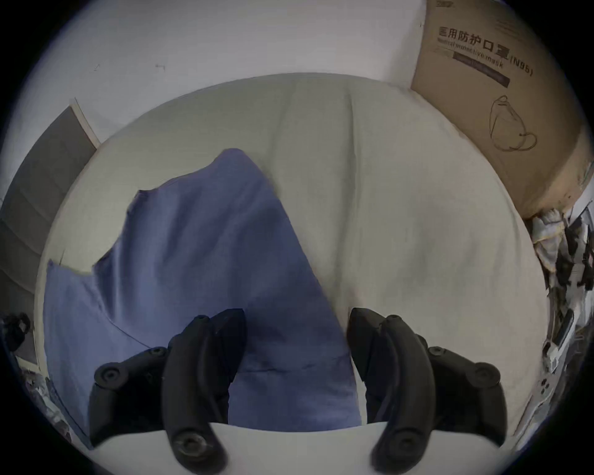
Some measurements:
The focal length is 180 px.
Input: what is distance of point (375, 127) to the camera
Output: about 201 millimetres
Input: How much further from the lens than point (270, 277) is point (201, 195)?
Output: about 26 millimetres
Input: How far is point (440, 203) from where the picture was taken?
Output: about 138 millimetres
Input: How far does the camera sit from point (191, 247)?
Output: about 126 millimetres
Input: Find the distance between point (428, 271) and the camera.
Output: about 108 millimetres
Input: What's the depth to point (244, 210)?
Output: about 132 millimetres
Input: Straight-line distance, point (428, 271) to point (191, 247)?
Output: about 187 millimetres
